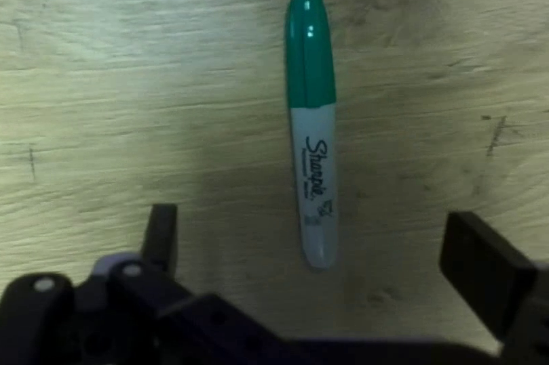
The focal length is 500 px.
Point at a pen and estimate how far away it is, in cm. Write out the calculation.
Location: (309, 73)
Edges: (291, 133), (335, 130)
Size in pixels = √((335 − 291)² + (133 − 130)²) = 44 px
Real size ≈ 2.1 cm
Depth = focal length × real size ÷ size in pixels = 500 × 2.1 ÷ 44 = 23.9 cm
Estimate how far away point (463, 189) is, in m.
0.276
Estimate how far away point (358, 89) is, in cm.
25.8
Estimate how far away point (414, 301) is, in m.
0.294
